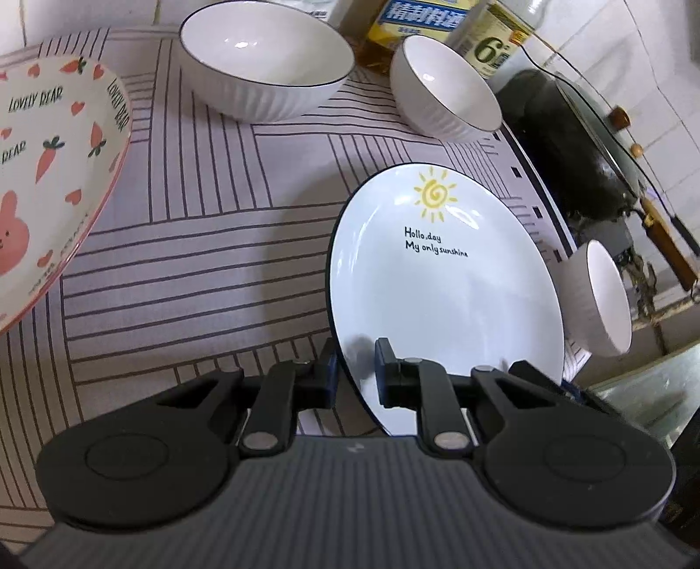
> Can you tell how far pixel (89, 220) is from the camera?
10.6 centimetres.
> Can you tell how far pixel (548, 108) is from the camera?
39.3 centimetres.
> Can you tell how far pixel (139, 335) is from the camera?
12.8 centimetres.
